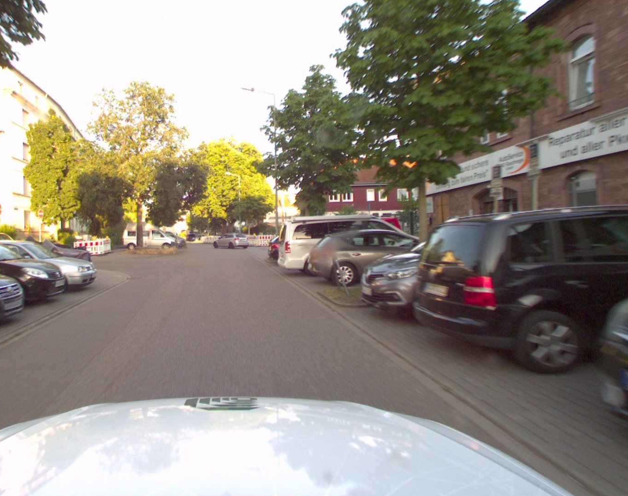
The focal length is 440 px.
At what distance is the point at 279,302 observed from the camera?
9.72 meters

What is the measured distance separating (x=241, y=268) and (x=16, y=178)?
2723cm

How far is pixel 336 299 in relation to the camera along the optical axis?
9715 mm

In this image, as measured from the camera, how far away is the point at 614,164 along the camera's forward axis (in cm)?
1346

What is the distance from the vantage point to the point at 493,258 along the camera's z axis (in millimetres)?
5168

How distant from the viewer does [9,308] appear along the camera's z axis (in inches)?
273

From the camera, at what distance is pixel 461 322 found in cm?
521

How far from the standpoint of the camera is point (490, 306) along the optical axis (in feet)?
17.0

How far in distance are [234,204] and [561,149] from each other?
53044 millimetres

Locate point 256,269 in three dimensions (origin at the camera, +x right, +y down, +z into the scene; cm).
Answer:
(-245, 87, 1795)

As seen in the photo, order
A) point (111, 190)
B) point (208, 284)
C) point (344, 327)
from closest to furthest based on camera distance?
point (344, 327)
point (208, 284)
point (111, 190)

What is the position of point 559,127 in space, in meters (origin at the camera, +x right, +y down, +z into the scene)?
(7.13, -3.62, 15.30)

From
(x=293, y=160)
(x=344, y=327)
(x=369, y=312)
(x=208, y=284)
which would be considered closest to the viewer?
(x=344, y=327)

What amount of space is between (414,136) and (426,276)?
4.65 metres

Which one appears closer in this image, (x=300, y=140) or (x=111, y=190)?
(x=300, y=140)

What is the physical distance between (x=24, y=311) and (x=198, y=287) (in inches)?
194

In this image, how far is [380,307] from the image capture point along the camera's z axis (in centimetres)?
759

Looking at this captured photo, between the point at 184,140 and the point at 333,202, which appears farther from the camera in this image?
the point at 333,202

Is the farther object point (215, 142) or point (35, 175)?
point (215, 142)

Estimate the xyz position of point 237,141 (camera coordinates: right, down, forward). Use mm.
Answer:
(-13130, -17629, 73208)

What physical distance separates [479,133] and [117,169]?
2762 cm

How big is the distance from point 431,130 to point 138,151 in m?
27.2

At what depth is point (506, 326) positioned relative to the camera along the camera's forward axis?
508 cm
